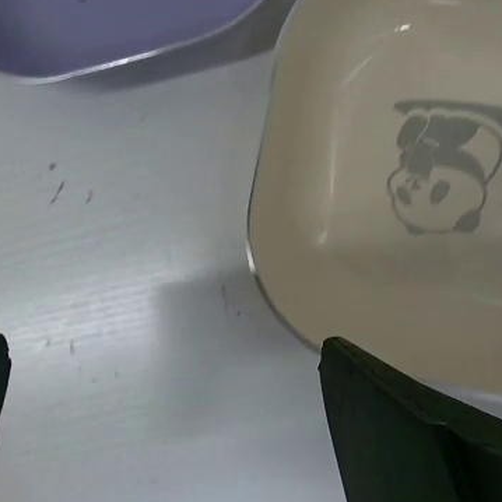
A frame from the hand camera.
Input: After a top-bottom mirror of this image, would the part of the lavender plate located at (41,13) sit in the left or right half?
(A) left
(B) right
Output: (A)
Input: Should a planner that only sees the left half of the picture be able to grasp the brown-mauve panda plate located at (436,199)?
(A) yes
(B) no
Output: (B)
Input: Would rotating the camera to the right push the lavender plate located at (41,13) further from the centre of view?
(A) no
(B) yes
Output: (B)
